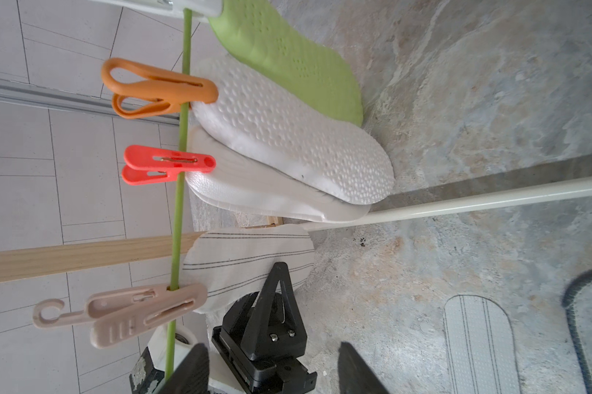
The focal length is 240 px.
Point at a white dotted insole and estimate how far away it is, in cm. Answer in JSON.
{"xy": [262, 122], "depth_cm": 15.4}
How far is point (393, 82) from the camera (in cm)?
28.8
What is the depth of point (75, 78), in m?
0.56
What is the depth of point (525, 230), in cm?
21.8
